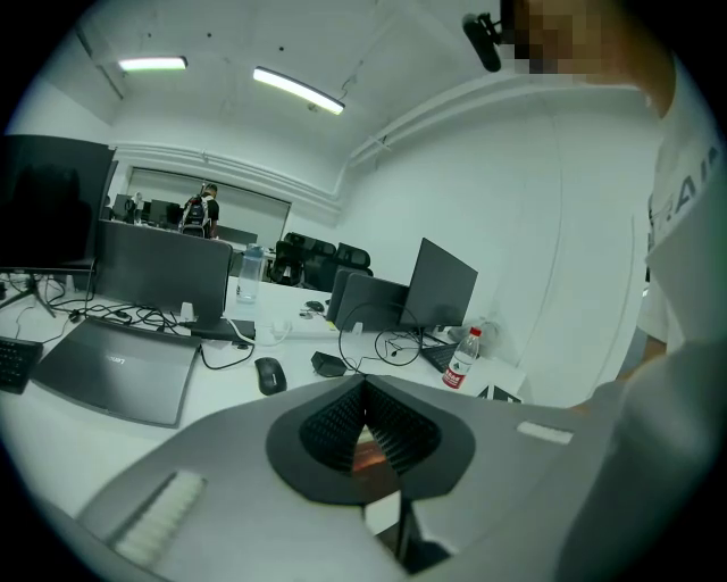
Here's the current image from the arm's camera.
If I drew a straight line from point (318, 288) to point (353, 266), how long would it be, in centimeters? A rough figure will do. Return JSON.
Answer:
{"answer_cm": 36}
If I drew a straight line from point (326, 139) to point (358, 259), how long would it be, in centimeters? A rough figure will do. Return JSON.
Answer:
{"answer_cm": 301}
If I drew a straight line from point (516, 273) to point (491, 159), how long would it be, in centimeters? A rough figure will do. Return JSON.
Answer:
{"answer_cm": 111}
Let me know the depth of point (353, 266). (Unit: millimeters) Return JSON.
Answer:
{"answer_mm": 1491}
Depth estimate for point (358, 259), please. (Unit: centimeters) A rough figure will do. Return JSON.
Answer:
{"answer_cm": 150}
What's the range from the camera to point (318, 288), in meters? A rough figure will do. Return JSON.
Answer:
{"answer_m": 1.42}
